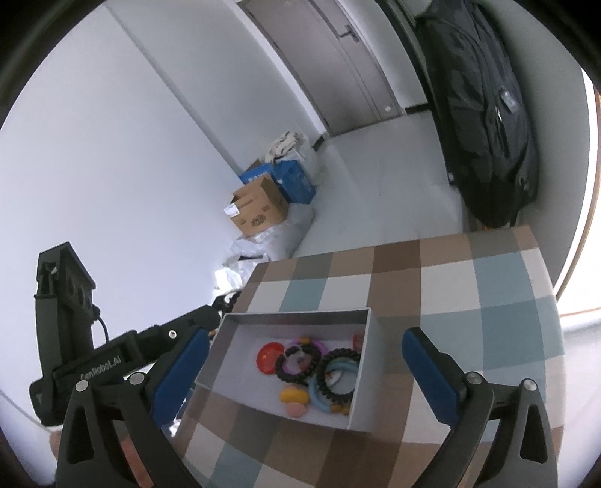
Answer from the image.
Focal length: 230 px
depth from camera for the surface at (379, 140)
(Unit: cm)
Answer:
Looks like 164.0 cm.
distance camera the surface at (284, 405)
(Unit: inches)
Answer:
About 8.2 in.
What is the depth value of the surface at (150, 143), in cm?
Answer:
The depth is 82.6 cm.
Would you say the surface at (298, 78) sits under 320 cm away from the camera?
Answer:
yes
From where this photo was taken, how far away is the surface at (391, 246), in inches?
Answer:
Roughly 11.5 in.
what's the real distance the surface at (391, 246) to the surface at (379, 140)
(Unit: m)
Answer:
They're about 1.728 m apart.
